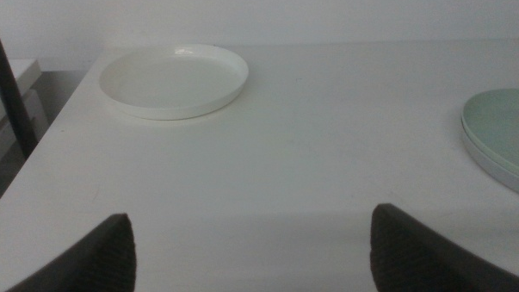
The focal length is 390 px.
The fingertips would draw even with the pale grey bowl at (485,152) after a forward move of 21 centimeters.
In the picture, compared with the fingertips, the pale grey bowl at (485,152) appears higher.
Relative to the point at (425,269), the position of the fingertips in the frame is higher.
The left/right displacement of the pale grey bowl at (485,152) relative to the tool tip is 21 centimeters to the right.
